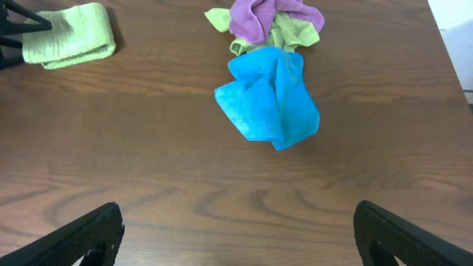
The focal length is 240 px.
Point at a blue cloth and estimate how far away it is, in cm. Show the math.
Pixel: (264, 102)
Edge pixels: (251, 52), (280, 150)
Size in pixels = √((280 − 251)² + (150 − 52)²) = 102 px
Actual size ≈ 18.9 cm
Depth = focal length × actual size ÷ size in pixels = 240 × 18.9 ÷ 102 = 44.5 cm
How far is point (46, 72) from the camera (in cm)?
46.5
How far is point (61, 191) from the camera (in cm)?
39.3
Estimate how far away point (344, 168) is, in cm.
44.2
